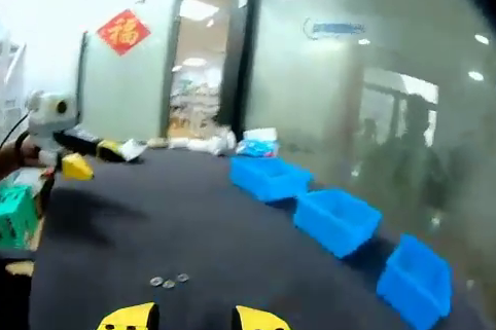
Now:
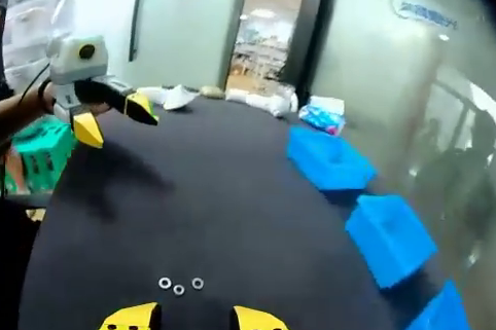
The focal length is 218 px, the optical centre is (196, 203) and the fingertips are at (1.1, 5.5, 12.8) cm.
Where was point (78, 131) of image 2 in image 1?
[68, 169]
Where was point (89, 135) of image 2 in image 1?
[79, 171]
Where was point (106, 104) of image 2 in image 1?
[79, 152]
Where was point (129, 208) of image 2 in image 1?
[113, 235]
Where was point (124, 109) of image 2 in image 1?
[96, 154]
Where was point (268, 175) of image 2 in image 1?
[219, 199]
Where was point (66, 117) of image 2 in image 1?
[53, 160]
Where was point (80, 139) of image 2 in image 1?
[72, 176]
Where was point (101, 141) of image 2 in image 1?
[91, 175]
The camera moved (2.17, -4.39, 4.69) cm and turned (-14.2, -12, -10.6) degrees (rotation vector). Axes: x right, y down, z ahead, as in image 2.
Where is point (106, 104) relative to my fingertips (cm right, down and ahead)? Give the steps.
In image 1: (79, 152)
Lens distortion: too large to triangulate
Depth by eye ≈ 25.8 cm
Right of the camera ≈ -12.3 cm
Down from the camera ≈ -13.7 cm
Offset = (right, down, depth) - fingertips = (-12.3, -13.7, 25.8) - (1.1, 5.5, 12.8) = (-13.4, -19.2, 13.0) cm
Is that point where the fingertips would close? no
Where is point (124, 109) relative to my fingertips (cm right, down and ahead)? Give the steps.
In image 1: (96, 154)
Lens distortion: too large to triangulate
Depth by eye ≈ 24.7 cm
Right of the camera ≈ -9.2 cm
Down from the camera ≈ -12.0 cm
Offset = (right, down, depth) - fingertips = (-9.2, -12.0, 24.7) - (1.1, 5.5, 12.8) = (-10.3, -17.5, 11.9) cm
Is that point where the fingertips would close? no
